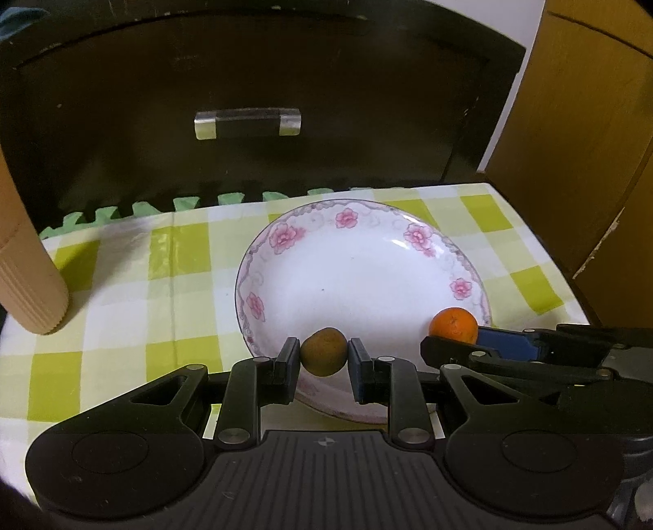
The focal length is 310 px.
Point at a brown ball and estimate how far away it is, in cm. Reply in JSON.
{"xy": [323, 354], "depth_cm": 14.0}
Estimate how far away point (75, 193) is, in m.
0.23
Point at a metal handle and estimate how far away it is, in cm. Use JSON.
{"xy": [273, 120], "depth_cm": 23.1}
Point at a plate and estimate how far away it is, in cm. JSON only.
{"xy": [366, 269], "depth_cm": 25.1}
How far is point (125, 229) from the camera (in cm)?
24.6
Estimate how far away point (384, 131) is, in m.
0.28
